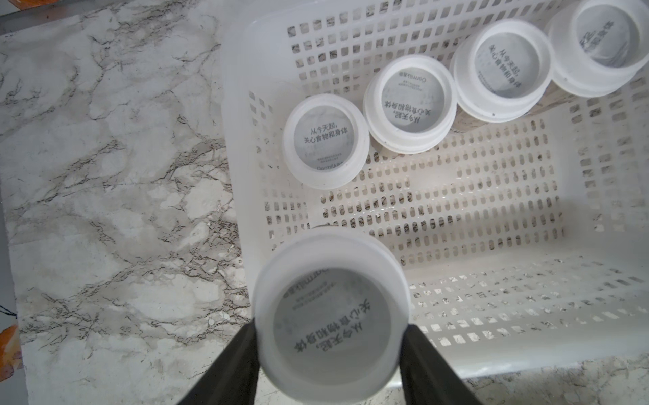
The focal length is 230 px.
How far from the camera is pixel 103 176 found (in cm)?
28.0

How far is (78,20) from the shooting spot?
0.29 m

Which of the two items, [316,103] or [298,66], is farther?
[298,66]

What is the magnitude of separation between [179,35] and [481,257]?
431 millimetres

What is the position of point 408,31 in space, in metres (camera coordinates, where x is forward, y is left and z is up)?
(0.190, -0.068, 0.137)

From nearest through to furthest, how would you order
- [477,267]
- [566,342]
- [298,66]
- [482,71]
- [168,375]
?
[566,342], [482,71], [298,66], [477,267], [168,375]

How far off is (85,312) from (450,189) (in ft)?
1.48

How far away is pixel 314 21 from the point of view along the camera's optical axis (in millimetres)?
171

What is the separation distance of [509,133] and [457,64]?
12.4 cm

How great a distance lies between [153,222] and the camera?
0.27 m

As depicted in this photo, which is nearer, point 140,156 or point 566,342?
point 566,342

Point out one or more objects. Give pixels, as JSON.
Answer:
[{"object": "yogurt jar", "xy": [330, 326]}]

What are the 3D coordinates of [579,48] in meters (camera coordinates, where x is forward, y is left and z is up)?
(0.167, -0.185, 0.110)

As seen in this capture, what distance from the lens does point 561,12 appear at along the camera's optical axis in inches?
7.11

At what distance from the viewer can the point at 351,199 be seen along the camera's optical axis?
255 millimetres

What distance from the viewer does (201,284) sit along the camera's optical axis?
268 millimetres

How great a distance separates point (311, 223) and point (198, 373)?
212 mm

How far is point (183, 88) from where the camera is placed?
0.28 metres
